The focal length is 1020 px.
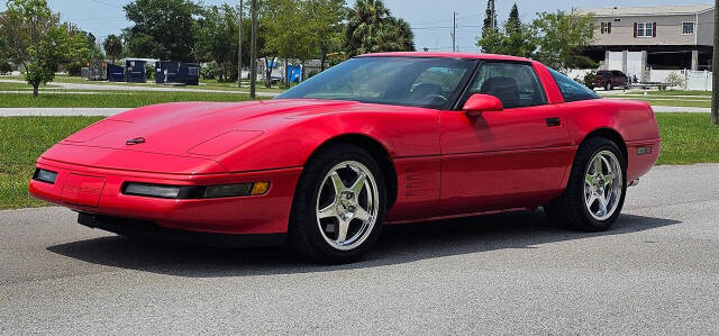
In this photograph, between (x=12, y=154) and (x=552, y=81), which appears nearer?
(x=552, y=81)

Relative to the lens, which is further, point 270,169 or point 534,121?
point 534,121

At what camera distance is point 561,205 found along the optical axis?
24.5ft

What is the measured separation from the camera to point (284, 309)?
477 cm

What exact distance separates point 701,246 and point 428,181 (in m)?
2.12

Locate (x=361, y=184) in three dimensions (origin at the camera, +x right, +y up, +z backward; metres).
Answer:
(0.01, -0.10, -5.96)

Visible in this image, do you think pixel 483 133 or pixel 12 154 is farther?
pixel 12 154

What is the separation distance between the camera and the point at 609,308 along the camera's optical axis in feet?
16.5

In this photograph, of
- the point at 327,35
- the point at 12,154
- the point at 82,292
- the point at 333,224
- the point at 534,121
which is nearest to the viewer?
the point at 82,292

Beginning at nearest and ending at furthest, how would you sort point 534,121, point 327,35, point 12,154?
point 534,121 → point 12,154 → point 327,35

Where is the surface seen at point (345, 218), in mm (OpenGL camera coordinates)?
(-82, -294, -5938)

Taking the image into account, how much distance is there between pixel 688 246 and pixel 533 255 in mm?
1259

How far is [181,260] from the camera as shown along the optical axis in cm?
595

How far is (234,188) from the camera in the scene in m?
5.39

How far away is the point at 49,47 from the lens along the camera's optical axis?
29.2 metres

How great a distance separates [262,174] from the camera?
545 cm

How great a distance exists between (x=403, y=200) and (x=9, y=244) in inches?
97.2

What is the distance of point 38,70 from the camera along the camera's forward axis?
28.7 m

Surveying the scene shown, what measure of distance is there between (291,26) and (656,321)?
200ft

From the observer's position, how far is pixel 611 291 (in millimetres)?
5430

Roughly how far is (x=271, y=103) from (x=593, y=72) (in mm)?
63317

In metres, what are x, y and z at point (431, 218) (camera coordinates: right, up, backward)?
(0.46, -0.32, -6.55)

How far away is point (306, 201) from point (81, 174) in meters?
1.24
